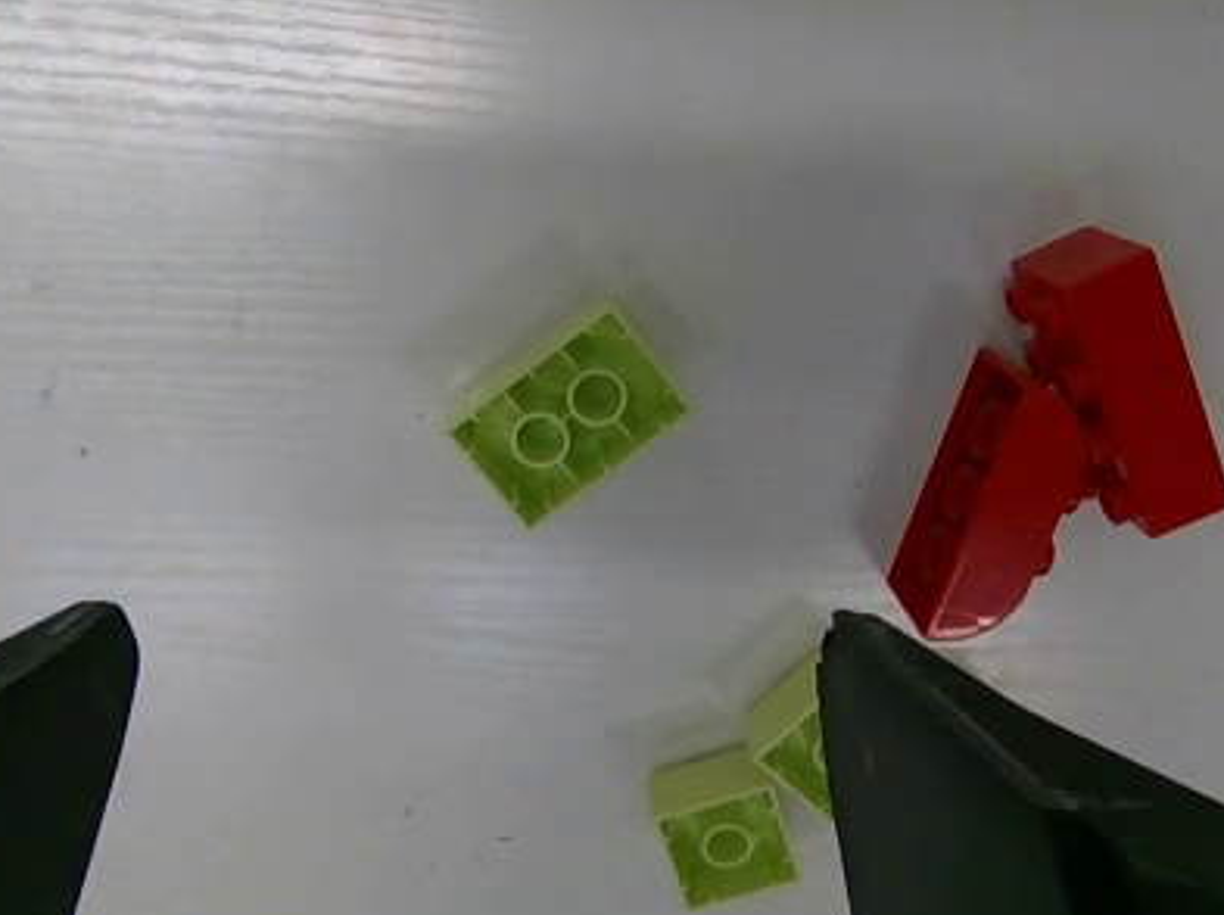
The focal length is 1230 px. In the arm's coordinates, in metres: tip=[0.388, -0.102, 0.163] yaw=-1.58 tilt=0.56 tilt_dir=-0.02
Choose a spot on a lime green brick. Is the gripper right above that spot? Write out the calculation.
Lime green brick: at (562, 412)
Spot straight below the gripper: (478, 392)
Gap right in the image ≈ 0.019 m
Gap up in the image ≈ -0.005 m
Image right, in the arm's axes = (cos(yaw), sin(yaw)) = (cos(-1.58), sin(-1.58)) = (-0.009, -1.000)
Image up, in the arm's axes = (-sin(yaw), cos(yaw)) = (1.000, -0.009)
Move = gap right × image right + gap up × image up = 0.019 × (-0.009, -1.000) + (-0.005) × (1.000, -0.009) = (-0.005, -0.019) m
New position = tip + move = (0.388, -0.102) + (-0.005, -0.019) = (0.383, -0.121) m
Distance to move = √((-0.005)² + (-0.019)²) = 0.01965 m
Lined up (within 0.02 m)? 0.01965 < 0.02, so yes
